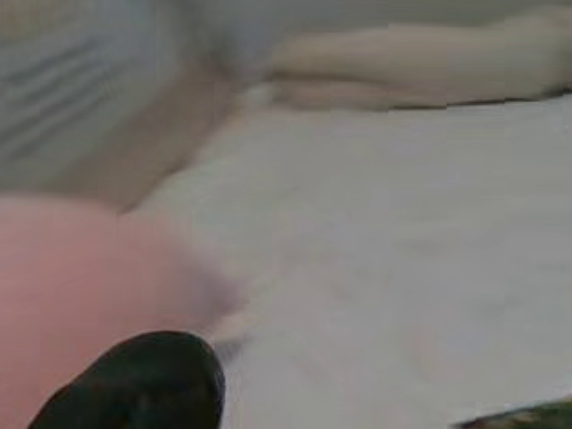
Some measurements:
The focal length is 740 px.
Need depth of the spot at pixel (15, 120) from the camera. I'd say 75.9 centimetres.
How much farther from the camera is the spot at pixel (71, 59) than the spot at pixel (202, 269)? It's 40.4 centimetres deeper.
Using depth, how far is the spot at pixel (73, 89) from the spot at pixel (202, 269)? Approximately 46.7 centimetres.
Checking: how far is the spot at pixel (387, 379) from my camera right now? Depth: 49.1 centimetres.
Tell me how far it is between the spot at pixel (387, 379) and the spot at pixel (71, 59). About 57.5 centimetres.
